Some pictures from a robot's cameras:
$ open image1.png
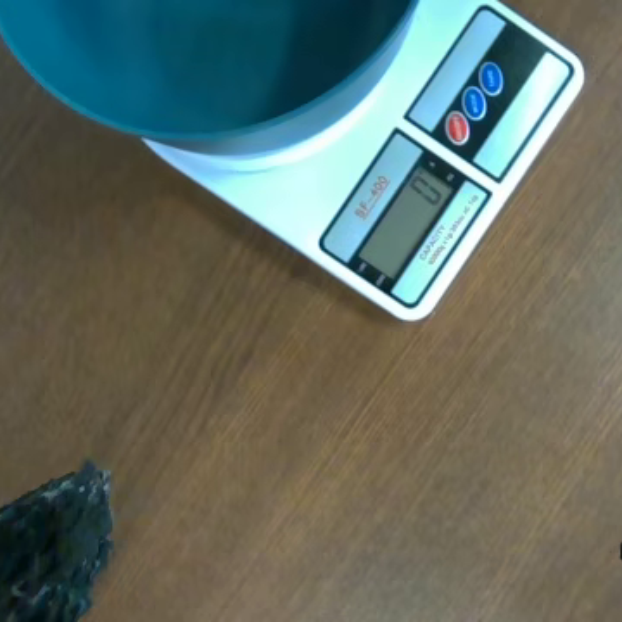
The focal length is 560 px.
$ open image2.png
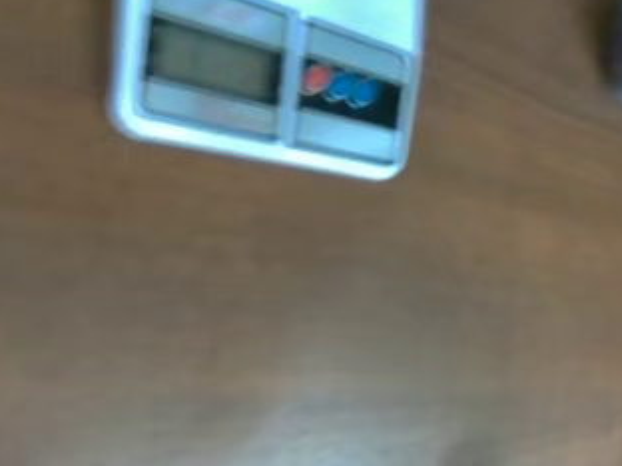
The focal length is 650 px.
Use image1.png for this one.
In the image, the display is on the right.
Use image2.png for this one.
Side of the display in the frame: left.
